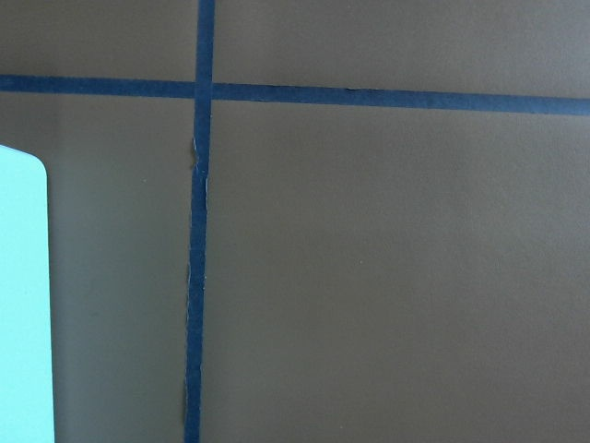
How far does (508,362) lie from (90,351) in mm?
261

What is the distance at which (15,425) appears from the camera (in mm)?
215

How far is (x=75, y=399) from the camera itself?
0.265 metres

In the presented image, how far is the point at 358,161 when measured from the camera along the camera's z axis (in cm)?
26.1

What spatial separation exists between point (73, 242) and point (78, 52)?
0.115 metres

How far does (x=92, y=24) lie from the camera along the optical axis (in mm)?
254

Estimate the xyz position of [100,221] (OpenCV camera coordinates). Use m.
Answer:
(-0.119, 0.001, 0.260)

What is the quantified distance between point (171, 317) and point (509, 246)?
214mm

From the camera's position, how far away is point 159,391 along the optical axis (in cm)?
26.6

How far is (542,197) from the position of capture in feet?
0.866

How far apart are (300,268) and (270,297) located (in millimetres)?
26

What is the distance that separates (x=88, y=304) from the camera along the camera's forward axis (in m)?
0.263

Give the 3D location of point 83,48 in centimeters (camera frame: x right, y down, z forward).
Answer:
(-12.8, -10.3, 25.5)

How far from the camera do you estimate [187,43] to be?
0.256m

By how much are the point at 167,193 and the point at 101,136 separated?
0.052m

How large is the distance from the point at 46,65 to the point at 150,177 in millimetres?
91

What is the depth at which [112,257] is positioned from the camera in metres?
0.261

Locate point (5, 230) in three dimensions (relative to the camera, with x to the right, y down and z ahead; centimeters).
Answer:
(-14.3, 0.5, 20.9)
